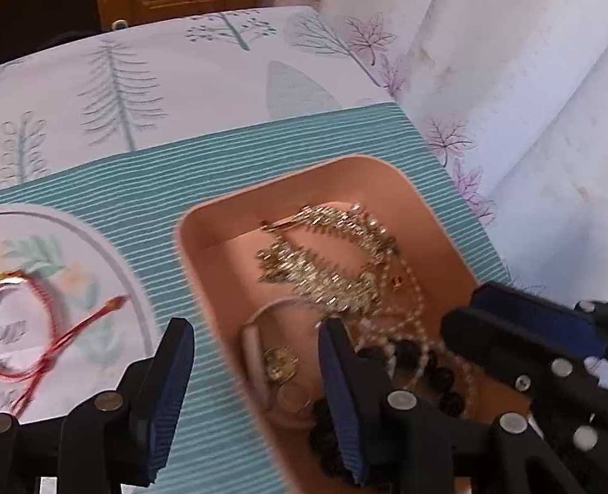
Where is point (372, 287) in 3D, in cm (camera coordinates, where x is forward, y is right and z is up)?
(21.0, 3.8, -2.3)

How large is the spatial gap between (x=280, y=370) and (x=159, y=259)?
90 mm

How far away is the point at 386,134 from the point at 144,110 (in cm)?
18.5

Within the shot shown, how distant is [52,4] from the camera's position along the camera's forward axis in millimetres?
516

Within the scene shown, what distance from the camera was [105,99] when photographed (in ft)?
0.804

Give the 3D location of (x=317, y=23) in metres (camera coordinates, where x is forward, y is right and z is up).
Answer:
(0.345, 0.019, 0.226)

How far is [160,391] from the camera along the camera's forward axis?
8.1 cm

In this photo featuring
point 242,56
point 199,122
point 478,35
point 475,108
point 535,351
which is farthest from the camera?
point 475,108

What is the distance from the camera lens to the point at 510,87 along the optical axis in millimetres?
342

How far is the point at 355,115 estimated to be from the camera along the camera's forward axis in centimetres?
29.1

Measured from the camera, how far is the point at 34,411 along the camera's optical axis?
150 millimetres

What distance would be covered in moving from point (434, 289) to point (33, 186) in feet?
0.860

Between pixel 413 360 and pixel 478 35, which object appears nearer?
pixel 413 360

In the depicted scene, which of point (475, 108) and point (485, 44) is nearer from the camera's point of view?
point (485, 44)

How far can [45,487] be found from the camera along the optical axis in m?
0.134

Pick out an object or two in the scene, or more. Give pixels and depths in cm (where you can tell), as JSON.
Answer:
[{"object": "curtain", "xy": [549, 37], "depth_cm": 26.1}, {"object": "tray", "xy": [305, 481]}]

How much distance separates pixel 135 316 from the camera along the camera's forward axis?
187mm

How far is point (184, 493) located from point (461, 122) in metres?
0.492
